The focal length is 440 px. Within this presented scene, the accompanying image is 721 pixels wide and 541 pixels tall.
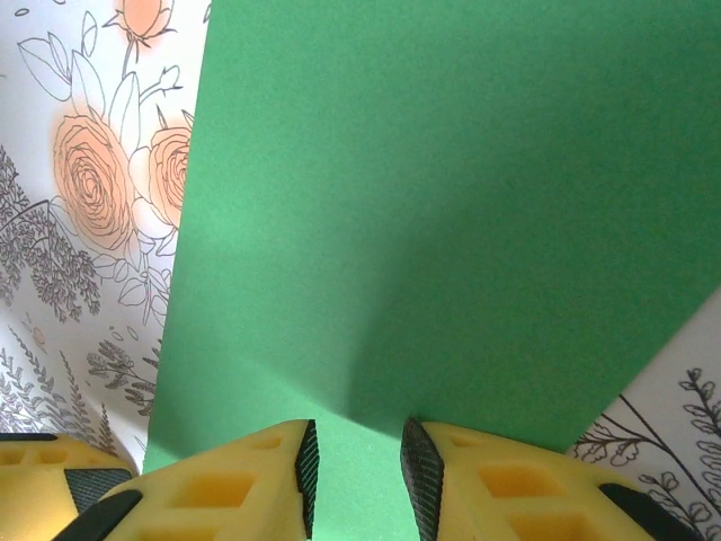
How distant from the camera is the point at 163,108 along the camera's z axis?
4.02 inches

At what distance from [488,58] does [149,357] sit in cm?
12.8

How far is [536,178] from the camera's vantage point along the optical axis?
6.5 centimetres

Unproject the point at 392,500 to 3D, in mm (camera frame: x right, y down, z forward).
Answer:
(6, 52, 98)

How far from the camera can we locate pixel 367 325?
0.09 m

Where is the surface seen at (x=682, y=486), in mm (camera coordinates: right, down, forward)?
(49, 33, 67)

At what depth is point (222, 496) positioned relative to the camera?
0.07m

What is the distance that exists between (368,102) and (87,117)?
88 mm

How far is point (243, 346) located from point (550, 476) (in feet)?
0.24

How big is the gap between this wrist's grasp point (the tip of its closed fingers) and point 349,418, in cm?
0.7

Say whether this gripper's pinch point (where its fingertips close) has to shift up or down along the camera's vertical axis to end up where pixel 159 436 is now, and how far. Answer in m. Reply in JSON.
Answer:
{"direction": "down", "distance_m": 0.021}

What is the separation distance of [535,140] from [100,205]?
120 mm

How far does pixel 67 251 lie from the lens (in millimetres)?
146

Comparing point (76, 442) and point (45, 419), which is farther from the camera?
point (45, 419)

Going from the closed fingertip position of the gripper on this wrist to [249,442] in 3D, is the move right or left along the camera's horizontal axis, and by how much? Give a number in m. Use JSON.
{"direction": "left", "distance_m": 0.021}

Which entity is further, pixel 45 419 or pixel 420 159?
pixel 45 419

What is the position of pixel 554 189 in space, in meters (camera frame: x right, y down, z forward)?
(0.028, -0.012, 0.064)

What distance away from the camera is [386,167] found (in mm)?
77

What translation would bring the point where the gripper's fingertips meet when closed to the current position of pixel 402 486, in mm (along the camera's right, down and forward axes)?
(7, 12, 3)

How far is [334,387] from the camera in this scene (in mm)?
98

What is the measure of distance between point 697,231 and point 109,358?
167 millimetres

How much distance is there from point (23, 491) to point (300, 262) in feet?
0.47

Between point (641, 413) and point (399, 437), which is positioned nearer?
point (641, 413)

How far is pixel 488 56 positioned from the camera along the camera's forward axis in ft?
0.21

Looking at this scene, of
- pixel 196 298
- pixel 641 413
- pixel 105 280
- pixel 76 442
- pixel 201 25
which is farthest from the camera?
pixel 76 442

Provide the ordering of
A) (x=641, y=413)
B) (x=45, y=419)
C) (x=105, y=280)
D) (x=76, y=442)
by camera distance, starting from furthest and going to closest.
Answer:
(x=45, y=419) > (x=76, y=442) > (x=105, y=280) > (x=641, y=413)

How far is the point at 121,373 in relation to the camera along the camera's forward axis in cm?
15.1
